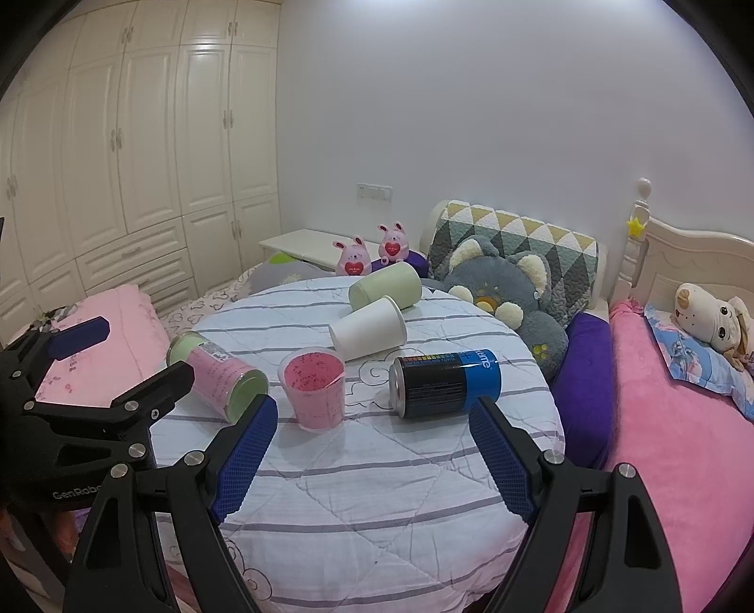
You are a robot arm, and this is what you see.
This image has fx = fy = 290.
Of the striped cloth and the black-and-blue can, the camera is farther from the black-and-blue can.
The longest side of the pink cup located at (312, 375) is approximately 8.4 centimetres.
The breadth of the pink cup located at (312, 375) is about 5.6 centimetres.
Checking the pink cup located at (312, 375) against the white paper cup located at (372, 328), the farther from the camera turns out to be the white paper cup.
